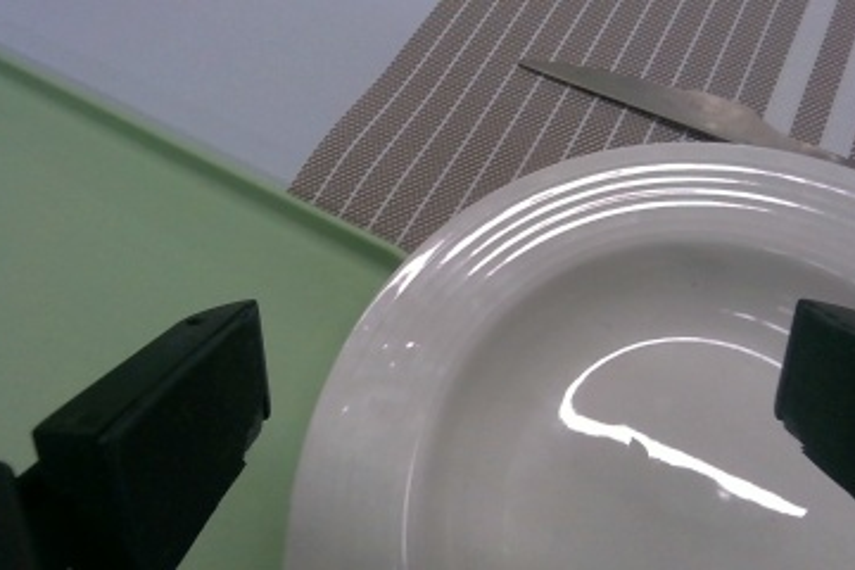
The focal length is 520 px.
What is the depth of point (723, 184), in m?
0.153
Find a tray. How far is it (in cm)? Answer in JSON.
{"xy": [112, 238], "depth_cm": 19.6}
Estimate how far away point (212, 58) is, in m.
0.230
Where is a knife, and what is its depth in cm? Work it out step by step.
Position in the image: (668, 100)
Endpoints: (551, 62), (839, 158)
Size in the image = sqrt((839 - 551)^2 + (158 - 62)^2) = 304 px
True size ≈ 11.8 cm
Distance = focal length * true size / size in the image = 520 * 11.8 / 304 = 20.2 cm
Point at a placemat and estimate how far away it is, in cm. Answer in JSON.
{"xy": [504, 131], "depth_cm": 20.7}
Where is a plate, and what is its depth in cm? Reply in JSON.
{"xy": [632, 393], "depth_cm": 15.5}
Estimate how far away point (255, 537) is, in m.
0.152
